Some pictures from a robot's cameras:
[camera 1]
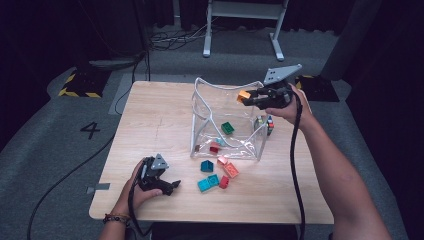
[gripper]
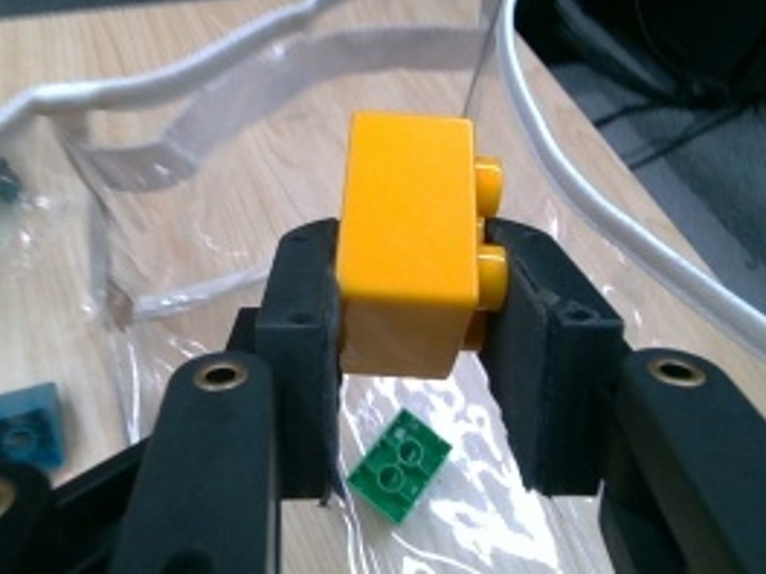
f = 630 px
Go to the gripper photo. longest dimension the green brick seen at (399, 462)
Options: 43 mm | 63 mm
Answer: 43 mm
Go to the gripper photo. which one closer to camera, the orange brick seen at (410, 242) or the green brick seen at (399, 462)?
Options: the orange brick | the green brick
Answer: the orange brick
